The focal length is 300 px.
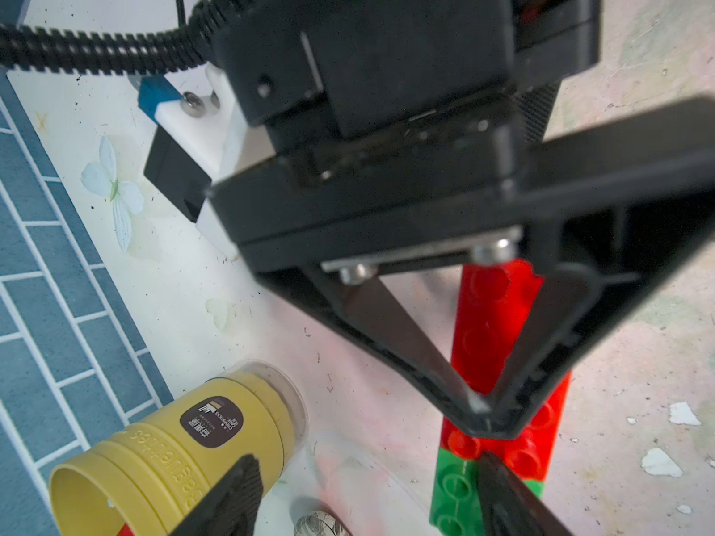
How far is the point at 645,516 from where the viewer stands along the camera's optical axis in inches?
7.49

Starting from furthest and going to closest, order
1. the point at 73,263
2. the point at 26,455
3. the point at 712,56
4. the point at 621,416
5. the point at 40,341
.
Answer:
1. the point at 73,263
2. the point at 40,341
3. the point at 26,455
4. the point at 621,416
5. the point at 712,56

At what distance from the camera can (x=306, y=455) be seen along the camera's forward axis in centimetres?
31.7

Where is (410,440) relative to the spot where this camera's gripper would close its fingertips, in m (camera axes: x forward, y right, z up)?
(0.167, 0.045, -0.088)

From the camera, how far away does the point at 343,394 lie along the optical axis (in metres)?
0.28

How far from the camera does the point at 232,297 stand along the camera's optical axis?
1.049ft

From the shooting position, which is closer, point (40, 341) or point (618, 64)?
point (618, 64)

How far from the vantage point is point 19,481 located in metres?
0.28

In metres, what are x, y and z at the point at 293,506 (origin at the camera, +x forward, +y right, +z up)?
(0.340, -0.074, -0.262)

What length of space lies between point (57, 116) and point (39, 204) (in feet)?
0.34

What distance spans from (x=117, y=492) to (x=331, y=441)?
0.18 m

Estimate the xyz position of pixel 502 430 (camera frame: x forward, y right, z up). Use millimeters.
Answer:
(79, 40, -42)

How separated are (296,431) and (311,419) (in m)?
0.05

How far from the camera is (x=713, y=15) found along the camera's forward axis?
0.15 m

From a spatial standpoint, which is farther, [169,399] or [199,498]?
[169,399]

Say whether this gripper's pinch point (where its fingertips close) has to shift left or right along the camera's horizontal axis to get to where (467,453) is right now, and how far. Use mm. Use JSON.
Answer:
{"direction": "right", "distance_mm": 33}

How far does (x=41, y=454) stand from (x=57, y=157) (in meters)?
0.33

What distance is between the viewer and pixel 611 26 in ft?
0.53

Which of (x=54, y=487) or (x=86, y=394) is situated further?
(x=86, y=394)

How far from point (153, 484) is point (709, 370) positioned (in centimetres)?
33.0

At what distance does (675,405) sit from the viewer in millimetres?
174

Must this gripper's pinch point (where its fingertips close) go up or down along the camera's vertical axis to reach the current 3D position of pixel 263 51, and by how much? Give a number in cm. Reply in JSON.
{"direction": "up", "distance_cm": 9.1}

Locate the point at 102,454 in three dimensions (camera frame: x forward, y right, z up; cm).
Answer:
(18.1, -15.5, -10.6)

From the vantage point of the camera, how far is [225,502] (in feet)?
0.23

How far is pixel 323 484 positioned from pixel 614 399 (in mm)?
279

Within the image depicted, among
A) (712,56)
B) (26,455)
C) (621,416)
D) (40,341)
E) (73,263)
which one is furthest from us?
(73,263)

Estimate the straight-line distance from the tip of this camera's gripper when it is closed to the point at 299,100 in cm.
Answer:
9.2
